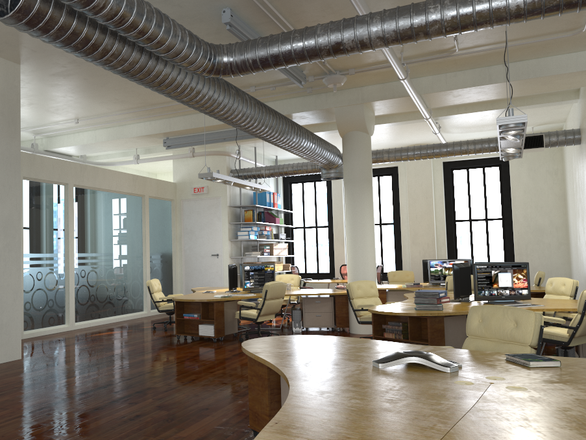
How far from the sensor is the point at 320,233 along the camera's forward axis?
2414cm

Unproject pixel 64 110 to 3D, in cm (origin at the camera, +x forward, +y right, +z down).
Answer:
(1081, -449, -220)

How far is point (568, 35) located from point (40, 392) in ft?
27.4

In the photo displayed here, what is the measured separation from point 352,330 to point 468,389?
782 cm

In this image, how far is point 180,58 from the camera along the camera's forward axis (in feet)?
18.0

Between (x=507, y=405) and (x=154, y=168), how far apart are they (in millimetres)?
16953

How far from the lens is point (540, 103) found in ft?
40.9

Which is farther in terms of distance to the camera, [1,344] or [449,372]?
[1,344]

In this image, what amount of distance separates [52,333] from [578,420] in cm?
986

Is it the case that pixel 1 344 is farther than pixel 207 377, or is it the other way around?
pixel 1 344

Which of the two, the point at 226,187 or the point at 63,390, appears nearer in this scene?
the point at 63,390

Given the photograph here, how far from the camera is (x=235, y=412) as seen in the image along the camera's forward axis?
5381 millimetres

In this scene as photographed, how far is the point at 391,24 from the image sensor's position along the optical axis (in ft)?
18.1

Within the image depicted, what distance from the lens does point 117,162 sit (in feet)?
50.1

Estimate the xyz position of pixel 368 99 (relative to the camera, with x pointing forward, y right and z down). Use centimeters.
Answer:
(1076, 130, -214)

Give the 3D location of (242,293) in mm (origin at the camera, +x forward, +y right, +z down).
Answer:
(10986, -960, 1401)

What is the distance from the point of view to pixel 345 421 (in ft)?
8.45

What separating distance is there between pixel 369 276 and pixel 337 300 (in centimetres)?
76

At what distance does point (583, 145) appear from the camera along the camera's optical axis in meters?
12.0

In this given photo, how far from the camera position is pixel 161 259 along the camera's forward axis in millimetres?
14791

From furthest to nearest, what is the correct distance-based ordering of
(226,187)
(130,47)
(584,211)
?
(226,187) > (584,211) > (130,47)

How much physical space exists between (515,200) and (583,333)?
972 centimetres

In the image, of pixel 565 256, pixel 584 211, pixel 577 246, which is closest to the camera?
pixel 584 211
